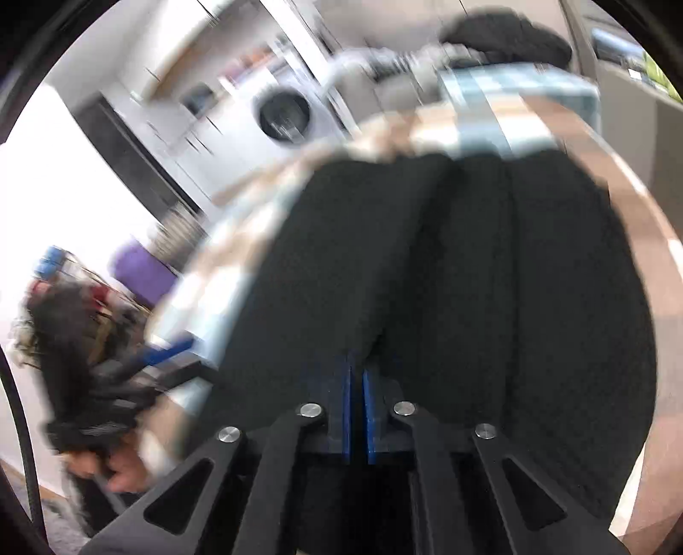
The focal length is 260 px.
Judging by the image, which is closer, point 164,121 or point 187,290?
point 187,290

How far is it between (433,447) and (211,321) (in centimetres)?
33.5

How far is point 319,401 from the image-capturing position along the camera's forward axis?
87 millimetres

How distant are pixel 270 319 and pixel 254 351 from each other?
31 millimetres

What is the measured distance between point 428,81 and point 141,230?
219.5 cm

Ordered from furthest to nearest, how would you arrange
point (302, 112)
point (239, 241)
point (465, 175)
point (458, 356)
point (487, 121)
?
point (302, 112), point (239, 241), point (487, 121), point (465, 175), point (458, 356)

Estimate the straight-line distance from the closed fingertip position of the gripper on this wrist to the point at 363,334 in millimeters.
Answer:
36

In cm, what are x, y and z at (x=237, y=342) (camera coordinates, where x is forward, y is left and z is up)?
(22.0, 10.5, -4.4)

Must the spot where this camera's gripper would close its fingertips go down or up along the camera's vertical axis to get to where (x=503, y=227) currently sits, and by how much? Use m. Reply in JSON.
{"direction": "up", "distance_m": 0.086}

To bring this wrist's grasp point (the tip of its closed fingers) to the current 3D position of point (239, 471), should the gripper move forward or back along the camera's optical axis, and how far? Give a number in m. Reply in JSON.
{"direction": "back", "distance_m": 0.072}

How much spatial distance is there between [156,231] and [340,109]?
165.7 cm

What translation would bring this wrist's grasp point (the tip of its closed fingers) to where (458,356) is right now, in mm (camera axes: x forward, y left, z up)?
(5, -58, 2)

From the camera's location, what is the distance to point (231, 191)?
259.8cm

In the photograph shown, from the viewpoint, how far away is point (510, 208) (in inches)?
6.84

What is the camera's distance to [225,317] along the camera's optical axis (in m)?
0.31

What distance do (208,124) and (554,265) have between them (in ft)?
9.14

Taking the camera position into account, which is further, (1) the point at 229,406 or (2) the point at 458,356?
(1) the point at 229,406

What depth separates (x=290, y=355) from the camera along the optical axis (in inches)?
7.28

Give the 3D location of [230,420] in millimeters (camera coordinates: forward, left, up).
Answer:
(173, 96, -99)

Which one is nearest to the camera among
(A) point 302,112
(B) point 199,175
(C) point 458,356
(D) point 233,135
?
(C) point 458,356

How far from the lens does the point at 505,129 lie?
10.65 inches

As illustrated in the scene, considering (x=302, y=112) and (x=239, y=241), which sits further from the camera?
(x=302, y=112)

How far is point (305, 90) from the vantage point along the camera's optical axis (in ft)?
4.81

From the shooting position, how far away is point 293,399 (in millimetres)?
163

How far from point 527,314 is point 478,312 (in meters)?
0.03

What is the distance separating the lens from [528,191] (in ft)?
0.57

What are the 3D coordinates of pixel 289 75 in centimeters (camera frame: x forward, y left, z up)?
(136.4, 45.3, 160.2)
